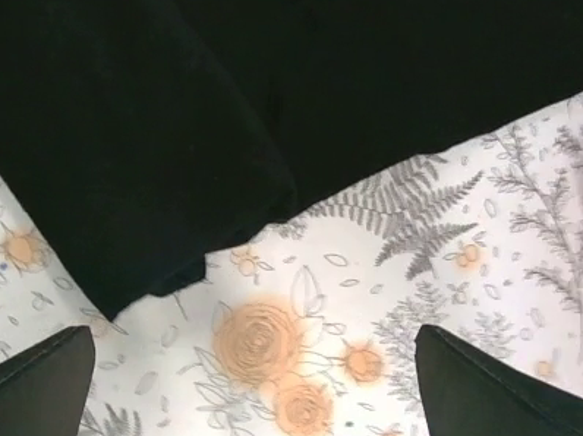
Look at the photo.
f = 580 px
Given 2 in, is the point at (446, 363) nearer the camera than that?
No.
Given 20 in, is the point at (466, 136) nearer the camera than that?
Yes.
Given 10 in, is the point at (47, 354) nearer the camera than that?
Yes.
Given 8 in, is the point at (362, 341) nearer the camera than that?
No.
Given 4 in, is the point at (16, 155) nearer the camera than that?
No.
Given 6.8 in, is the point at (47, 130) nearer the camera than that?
No.
